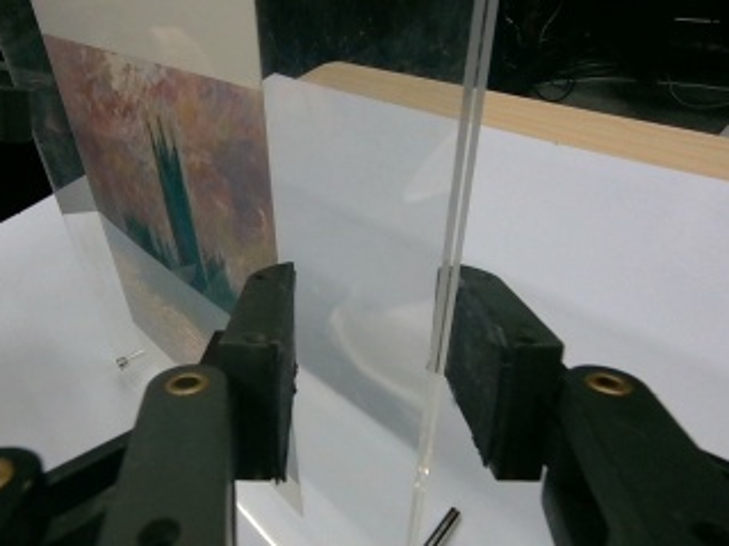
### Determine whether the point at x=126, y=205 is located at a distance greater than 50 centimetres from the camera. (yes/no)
No.

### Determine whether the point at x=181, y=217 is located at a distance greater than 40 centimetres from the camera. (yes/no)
No.

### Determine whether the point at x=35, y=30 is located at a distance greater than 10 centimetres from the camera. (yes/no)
Yes.

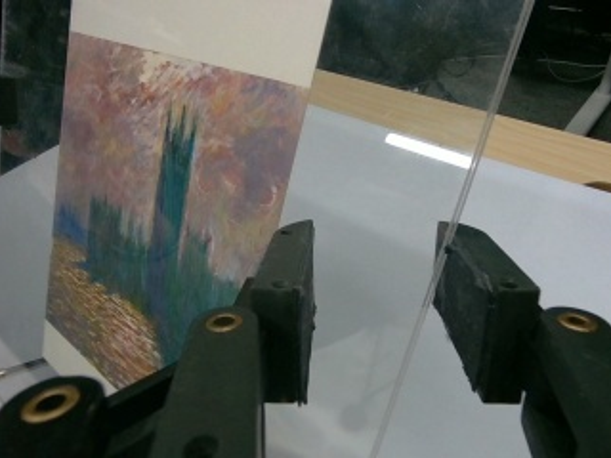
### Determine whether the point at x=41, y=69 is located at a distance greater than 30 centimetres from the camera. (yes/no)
No.

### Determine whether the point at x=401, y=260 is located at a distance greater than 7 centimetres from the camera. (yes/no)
Yes.

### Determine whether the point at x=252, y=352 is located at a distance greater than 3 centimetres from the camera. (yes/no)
Yes.

